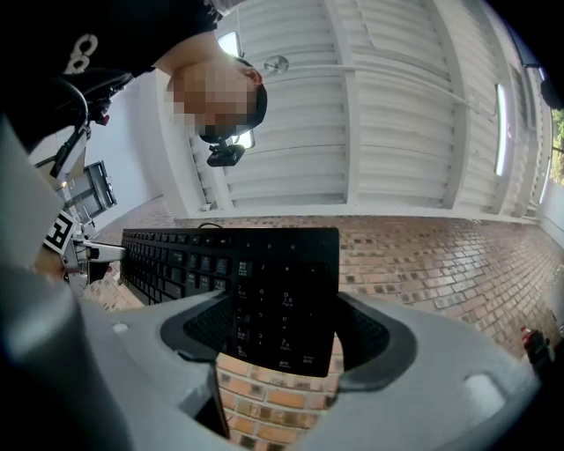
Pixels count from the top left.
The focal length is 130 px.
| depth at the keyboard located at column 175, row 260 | 12 centimetres. |
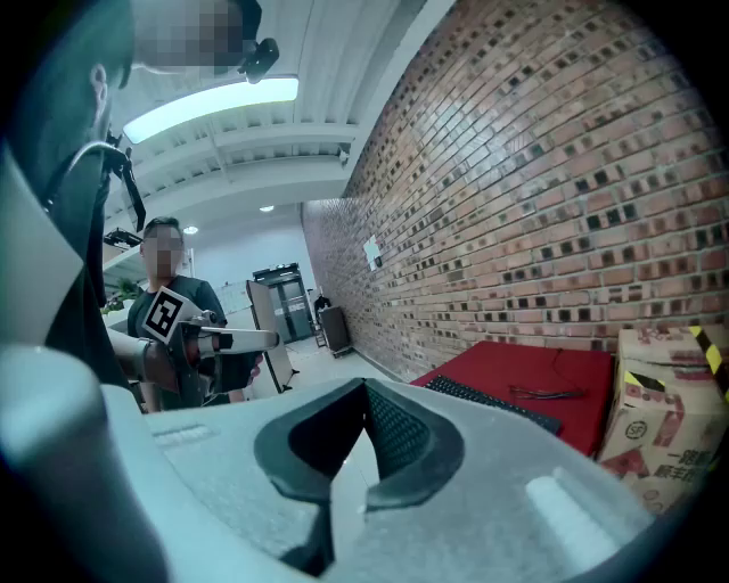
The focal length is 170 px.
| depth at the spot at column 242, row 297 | 212 centimetres. |
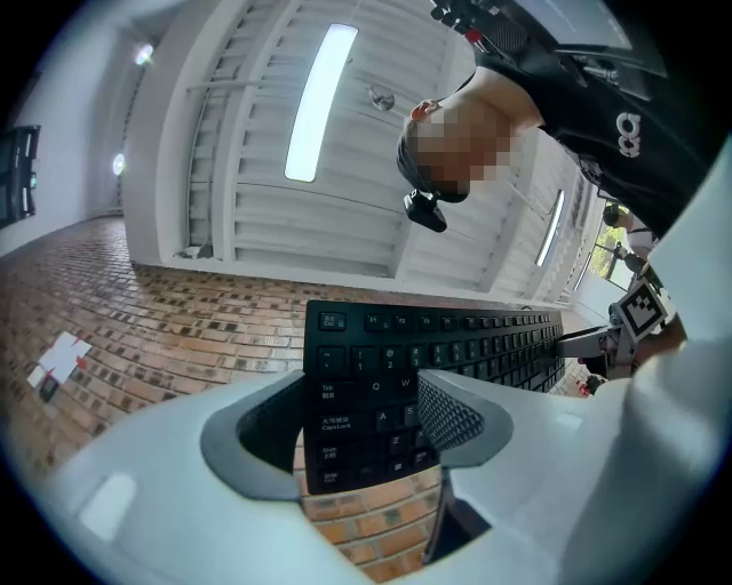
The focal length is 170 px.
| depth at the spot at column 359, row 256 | 166 centimetres. |
